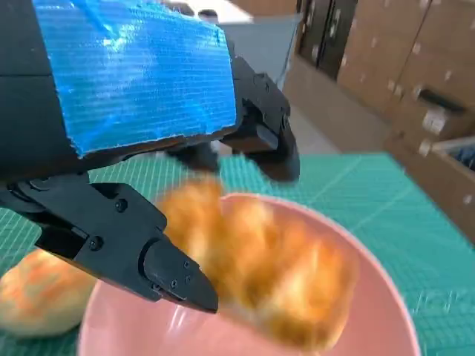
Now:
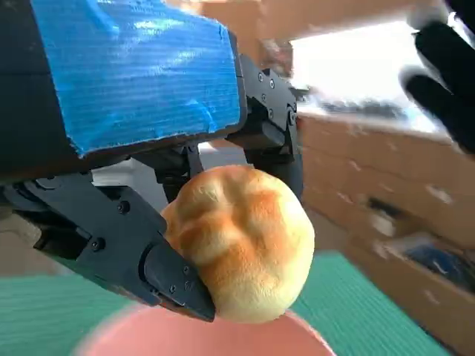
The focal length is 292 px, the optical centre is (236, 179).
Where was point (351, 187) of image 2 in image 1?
[406, 75]
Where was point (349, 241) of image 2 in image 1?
[390, 136]
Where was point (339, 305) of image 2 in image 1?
[382, 212]
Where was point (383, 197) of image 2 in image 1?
[443, 90]
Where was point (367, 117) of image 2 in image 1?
out of view
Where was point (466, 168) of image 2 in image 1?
out of view
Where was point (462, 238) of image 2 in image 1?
out of view
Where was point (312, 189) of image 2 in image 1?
[360, 76]
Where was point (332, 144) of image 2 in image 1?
[395, 20]
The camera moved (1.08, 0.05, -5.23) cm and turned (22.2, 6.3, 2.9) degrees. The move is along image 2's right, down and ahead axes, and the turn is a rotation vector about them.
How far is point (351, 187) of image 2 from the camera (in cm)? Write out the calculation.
Match in image 1: (406, 75)
Lens distortion: small
Without the rotation = (406, 75) rotated by (-22.2, -6.3, -2.9) degrees = (355, 188)
Disparity in x = 355 - 351 = 4 px, too small to triangulate
Depth ≈ 193.3 cm
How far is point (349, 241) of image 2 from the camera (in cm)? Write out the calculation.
Match in image 1: (390, 136)
Lens distortion: small
Without the rotation = (390, 136) rotated by (-22.2, -6.3, -2.9) degrees = (353, 243)
Disparity in x = 353 - 349 = 4 px, too small to triangulate
Depth ≈ 181.0 cm
